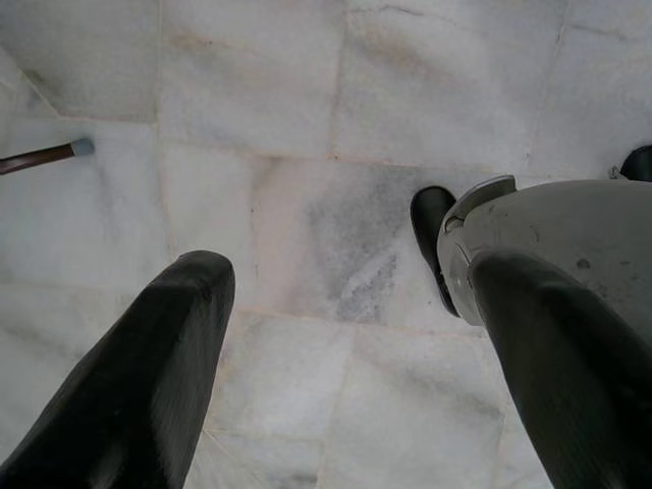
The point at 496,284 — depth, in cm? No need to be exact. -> 9
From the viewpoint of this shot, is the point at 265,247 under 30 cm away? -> Nope
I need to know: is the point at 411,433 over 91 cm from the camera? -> Nope
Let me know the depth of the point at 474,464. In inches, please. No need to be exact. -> 26
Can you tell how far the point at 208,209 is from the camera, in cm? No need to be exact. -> 63
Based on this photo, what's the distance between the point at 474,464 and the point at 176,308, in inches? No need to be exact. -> 29
